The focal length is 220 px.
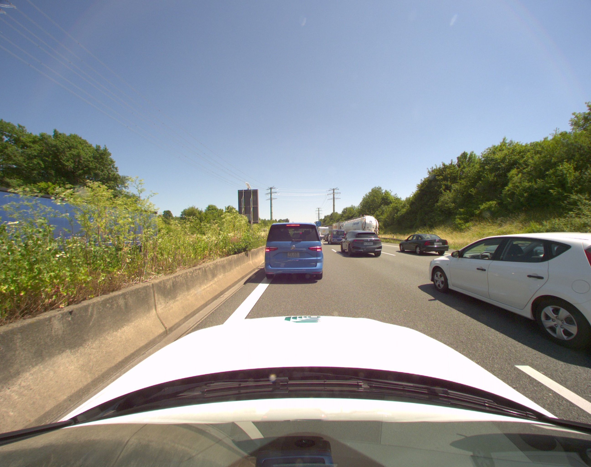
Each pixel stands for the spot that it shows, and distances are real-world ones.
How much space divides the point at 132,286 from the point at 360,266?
849 cm

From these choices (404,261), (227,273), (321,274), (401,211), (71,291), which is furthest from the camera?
(401,211)

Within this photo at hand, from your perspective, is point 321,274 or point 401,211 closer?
point 321,274

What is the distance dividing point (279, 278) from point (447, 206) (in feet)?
114

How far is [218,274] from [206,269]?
69cm

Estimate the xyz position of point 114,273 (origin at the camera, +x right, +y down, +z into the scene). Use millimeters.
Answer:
(-2599, 575, 3098)

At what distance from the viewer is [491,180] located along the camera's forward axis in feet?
88.6

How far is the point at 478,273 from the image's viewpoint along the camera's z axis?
4294 millimetres

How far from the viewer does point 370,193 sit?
74.6 meters

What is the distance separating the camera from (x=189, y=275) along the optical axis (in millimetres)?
4593

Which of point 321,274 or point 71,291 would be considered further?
point 321,274

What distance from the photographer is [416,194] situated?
128 ft

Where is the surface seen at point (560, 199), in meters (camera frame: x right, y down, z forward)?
(22.52, -2.82, 19.11)

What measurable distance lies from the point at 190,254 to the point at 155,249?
976 millimetres

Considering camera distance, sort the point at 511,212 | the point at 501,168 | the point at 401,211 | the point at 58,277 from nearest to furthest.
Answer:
1. the point at 58,277
2. the point at 511,212
3. the point at 501,168
4. the point at 401,211

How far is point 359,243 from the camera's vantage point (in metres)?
13.5

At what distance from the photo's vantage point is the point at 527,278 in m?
3.34

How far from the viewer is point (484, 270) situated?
13.6ft

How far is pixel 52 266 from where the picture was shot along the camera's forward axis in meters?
2.17

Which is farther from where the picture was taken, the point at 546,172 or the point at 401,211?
the point at 401,211

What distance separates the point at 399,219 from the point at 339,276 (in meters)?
41.3

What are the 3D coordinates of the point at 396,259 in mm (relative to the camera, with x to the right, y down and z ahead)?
(5388, 1499, 12328)

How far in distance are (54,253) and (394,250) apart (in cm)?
1909
